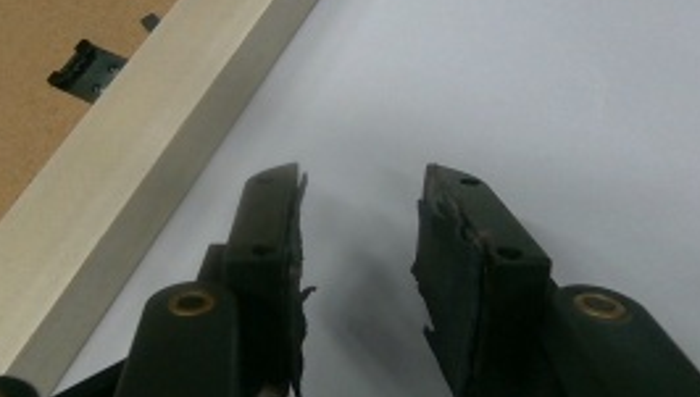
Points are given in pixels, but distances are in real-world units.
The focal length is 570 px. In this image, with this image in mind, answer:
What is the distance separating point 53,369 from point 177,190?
46 mm

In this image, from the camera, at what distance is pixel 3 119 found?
14.2 centimetres

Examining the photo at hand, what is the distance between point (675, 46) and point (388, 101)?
0.240 ft

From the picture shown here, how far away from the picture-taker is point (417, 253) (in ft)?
0.390

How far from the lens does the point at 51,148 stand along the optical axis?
13.7 centimetres

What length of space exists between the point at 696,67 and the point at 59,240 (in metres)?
0.153

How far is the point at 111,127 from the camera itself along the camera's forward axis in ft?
0.406

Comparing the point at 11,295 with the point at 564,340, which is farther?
the point at 11,295

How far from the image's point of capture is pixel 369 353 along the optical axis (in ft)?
0.384

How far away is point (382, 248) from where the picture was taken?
12.7cm

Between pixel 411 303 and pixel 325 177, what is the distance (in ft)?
0.118

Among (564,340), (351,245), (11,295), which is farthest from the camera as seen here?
(351,245)

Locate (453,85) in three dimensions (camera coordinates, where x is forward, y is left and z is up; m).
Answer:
(0.146, -0.026, 0.029)

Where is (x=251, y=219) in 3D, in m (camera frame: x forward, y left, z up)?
(0.080, 0.014, -0.003)

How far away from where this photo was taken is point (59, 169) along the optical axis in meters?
0.119

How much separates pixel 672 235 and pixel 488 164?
0.041 metres

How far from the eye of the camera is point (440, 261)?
0.090 m

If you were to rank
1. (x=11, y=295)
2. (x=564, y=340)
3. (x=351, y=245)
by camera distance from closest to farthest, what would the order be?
(x=564, y=340), (x=11, y=295), (x=351, y=245)

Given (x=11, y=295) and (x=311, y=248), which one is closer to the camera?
(x=11, y=295)

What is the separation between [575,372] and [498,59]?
102 mm

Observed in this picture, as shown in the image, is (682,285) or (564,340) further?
(682,285)

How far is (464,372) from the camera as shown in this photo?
3.11 inches

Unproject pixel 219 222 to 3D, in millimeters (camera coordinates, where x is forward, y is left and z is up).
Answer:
(131, 30, -6)
